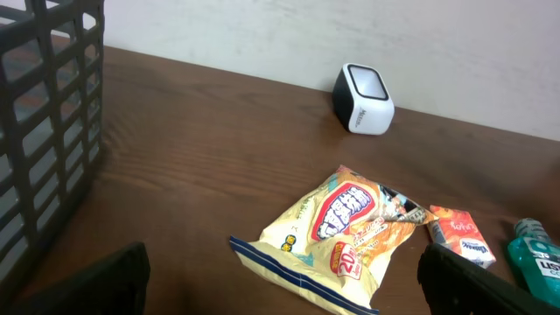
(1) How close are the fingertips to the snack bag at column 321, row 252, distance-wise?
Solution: 17.0 cm
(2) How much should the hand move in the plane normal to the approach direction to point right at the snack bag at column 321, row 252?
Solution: right: 3.6 cm, down: 11.5 cm
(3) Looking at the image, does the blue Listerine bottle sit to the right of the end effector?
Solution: yep
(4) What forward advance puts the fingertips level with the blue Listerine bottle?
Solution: 16.9 cm
